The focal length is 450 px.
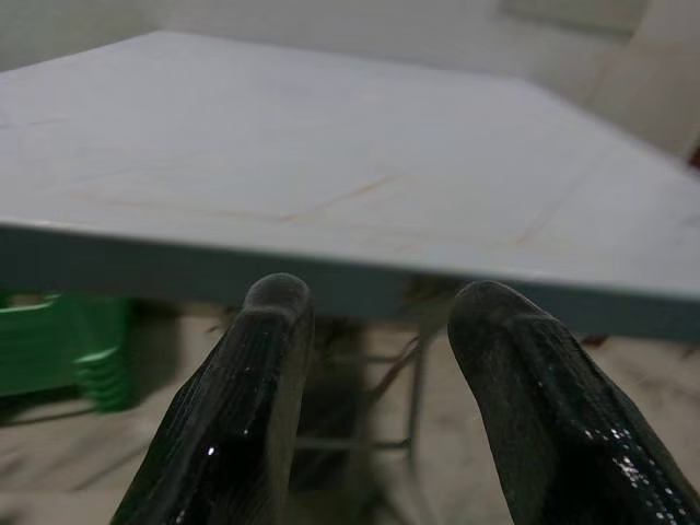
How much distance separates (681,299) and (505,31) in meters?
0.81

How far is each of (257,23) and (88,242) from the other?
81.2cm

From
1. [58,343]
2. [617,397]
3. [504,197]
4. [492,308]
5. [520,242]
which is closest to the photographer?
[617,397]

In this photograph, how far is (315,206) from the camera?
0.28 meters

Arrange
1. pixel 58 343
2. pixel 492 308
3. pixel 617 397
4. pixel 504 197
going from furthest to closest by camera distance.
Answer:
pixel 58 343
pixel 504 197
pixel 492 308
pixel 617 397

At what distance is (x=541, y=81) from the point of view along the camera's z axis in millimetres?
955

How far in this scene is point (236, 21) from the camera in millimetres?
884

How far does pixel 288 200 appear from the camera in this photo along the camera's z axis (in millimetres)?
280

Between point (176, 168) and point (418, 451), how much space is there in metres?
0.88

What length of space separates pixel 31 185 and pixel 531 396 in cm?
29.4

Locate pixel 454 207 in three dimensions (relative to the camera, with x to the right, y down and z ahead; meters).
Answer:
(0.068, -0.037, 0.308)

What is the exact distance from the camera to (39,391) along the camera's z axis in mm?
978

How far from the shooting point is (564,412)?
0.200ft

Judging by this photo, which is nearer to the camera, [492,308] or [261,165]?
[492,308]

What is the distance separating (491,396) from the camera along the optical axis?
0.275 ft

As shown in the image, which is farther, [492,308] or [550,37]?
[550,37]

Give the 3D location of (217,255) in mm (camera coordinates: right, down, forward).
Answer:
(-71, -2, 226)

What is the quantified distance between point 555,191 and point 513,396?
335 mm

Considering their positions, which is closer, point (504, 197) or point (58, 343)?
point (504, 197)

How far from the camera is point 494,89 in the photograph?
0.76 meters

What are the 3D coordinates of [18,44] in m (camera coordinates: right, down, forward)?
(-0.685, -0.436, 0.896)

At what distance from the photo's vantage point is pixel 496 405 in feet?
0.27

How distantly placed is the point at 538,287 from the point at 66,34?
105.3cm
